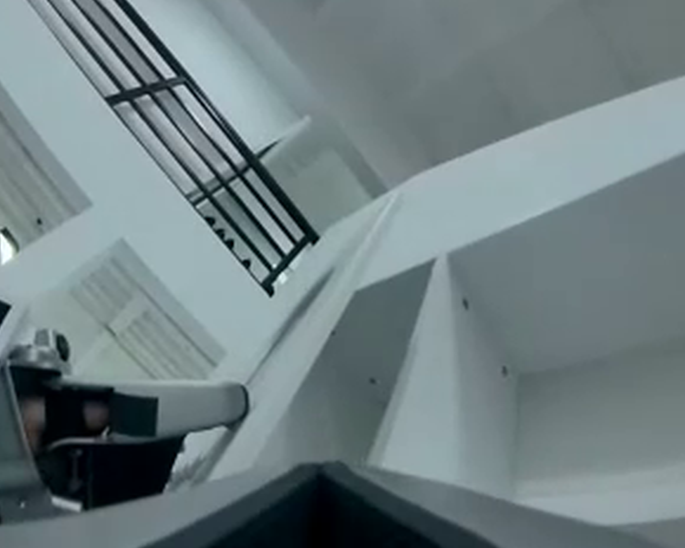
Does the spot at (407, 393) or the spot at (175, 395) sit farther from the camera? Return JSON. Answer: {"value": "spot at (407, 393)"}
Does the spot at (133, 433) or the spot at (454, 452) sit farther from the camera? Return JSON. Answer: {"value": "spot at (454, 452)"}
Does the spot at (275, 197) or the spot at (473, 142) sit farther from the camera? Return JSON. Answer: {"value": "spot at (473, 142)"}
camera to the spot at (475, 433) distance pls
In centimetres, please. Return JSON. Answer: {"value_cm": 34.2}
